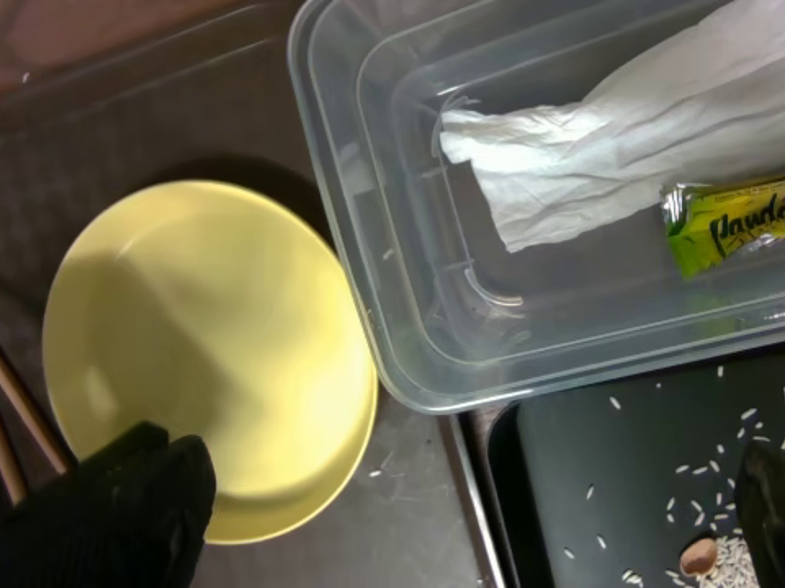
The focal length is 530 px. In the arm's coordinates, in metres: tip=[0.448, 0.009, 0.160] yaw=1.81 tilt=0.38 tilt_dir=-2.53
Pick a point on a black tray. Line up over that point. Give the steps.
Black tray: pixel (568, 443)
Spot straight below the gripper: (500, 392)
Error right in the image: about 0.024 m
Error up in the image: about -0.052 m
Image right, in the arm's axes = (cos(yaw), sin(yaw)) = (cos(1.81), sin(1.81)) = (-0.237, 0.972)
Image up, in the arm's axes = (-sin(yaw), cos(yaw)) = (-0.972, -0.237)
Move = error right * image right + error up * image up = 0.024 * (-0.237, 0.972) + (-0.052) * (-0.972, -0.237) = (0.045, 0.036) m
Target = tip + move = (0.448, 0.009) + (0.045, 0.036) = (0.493, 0.045) m
Length of the move = sqrt(0.045^2 + 0.036^2) = 0.058 m
Lined up to begin with (within 0.02 m)? 0.058 >= 0.02, so no
